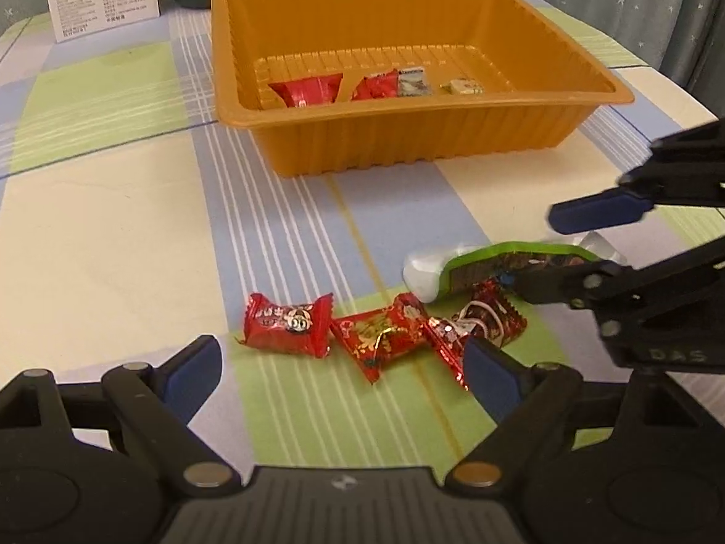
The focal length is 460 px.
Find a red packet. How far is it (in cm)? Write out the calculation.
Location: (285, 329)
Opposite edges: (243, 320), (329, 326)
Apparent span = √((329 − 243)² + (326 − 320)²) = 86 px
Actual span ≈ 3.7 cm
Distance = focal length × actual span / apparent span = 460 × 3.7 / 86 = 19.8 cm
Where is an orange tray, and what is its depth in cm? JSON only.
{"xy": [356, 28], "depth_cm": 38.5}
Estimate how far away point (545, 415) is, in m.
0.074
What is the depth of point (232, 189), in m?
0.273
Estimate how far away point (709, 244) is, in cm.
12.6
